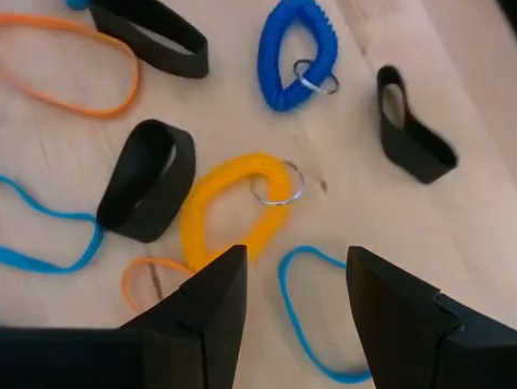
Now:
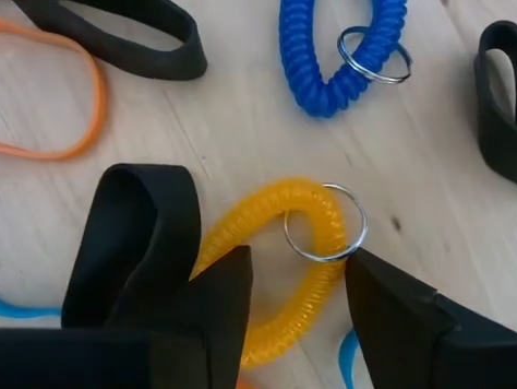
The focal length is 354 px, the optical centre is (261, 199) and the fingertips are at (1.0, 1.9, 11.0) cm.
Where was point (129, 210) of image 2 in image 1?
[148, 152]
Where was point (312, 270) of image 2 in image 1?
[267, 211]
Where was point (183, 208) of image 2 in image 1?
[186, 155]
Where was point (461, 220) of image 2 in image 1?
[366, 187]
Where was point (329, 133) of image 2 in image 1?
[283, 123]
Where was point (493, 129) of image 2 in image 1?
[389, 133]
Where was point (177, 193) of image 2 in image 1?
[182, 145]
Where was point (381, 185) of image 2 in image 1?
[315, 160]
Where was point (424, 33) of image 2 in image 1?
[347, 68]
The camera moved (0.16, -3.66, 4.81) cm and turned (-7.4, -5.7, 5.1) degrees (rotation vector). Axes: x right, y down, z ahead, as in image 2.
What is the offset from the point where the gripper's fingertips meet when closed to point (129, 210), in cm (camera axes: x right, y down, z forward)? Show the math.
Match in image 1: (148, 152)
Lens distortion: small
Without the rotation = (148, 152) rotated by (7.4, 5.7, -5.1) degrees = (178, 115)
Shift in y = 115 - 210 = -95 px
Pixels from centre = 115 - 199 = -84 px
Depth = (focal length * move down - pixels from centre * move ahead) / shift = (354 * (-3.66) - (-84) * 4.81) / (-95) = (-1295.64 - (-404.04)) / (-95) = -891.6 / (-95) = 9.4 cm
Right of the camera = (x - centre x) * depth / focal length = (129 - 261) * 9.4 / 354 = -3.5 cm
Down from the camera = (y - centre y) * depth / focal length = (210 - 199) * 9.4 / 354 = 0.3 cm
From the fingertips = (right, down, depth) - fingertips = (-3.5, 0.3, 9.4) - (1.0, 1.9, 11.0) = (-4.5, -1.6, -1.6) cm
Between the fingers? no
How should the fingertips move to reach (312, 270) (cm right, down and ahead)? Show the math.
Match in image 1: (267, 211)
Lens distortion: small
Without the rotation = (267, 211) rotated by (7.4, 5.7, -5.1) degrees = (302, 163)
Shift in y = 163 - 270 = -107 px
Pixels from centre = 163 - 199 = -36 px
Depth = (focal length * move down - pixels from centre * move ahead) / shift = (354 * (-3.66) - (-36) * 4.81) / (-107) = (-1295.64 - (-173.16)) / (-107) = -1122.48 / (-107) = 10.5 cm
Right of the camera = (x - centre x) * depth / focal length = (312 - 261) * 10.5 / 354 = 1.5 cm
Down from the camera = (y - centre y) * depth / focal length = (270 - 199) * 10.5 / 354 = 2.1 cm
From the fingertips = (right, down, depth) - fingertips = (1.5, 2.1, 10.5) - (1.0, 1.9, 11.0) = (0.5, 0.2, -0.5) cm
Between the fingers? yes
